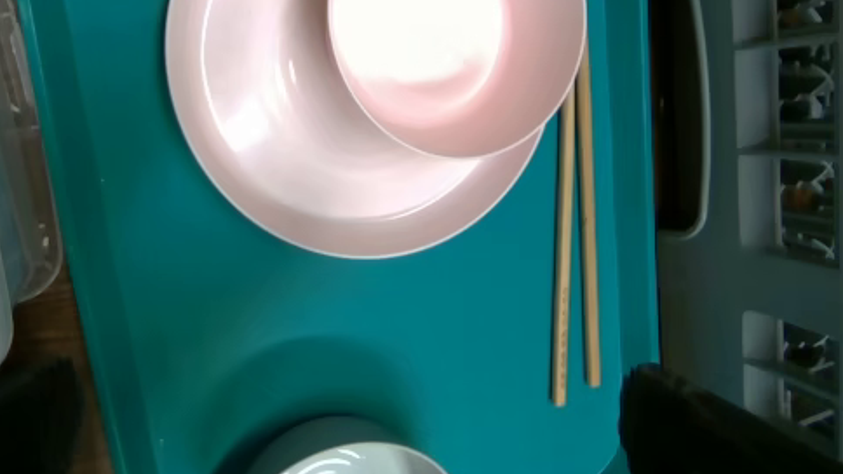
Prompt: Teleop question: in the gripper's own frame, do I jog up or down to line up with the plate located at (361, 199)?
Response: down

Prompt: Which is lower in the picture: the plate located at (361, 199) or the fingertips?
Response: the fingertips

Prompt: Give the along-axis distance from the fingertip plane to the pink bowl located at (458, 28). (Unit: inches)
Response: 8.5 inches

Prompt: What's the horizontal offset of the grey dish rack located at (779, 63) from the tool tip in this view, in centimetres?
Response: 20.2 centimetres right

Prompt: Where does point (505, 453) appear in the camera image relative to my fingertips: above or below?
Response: below

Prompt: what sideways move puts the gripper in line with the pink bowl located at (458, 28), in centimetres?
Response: 5.3 centimetres right

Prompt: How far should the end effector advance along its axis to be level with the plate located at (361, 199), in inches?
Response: 6.9 inches

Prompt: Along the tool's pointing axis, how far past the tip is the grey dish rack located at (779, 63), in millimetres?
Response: 193 millimetres

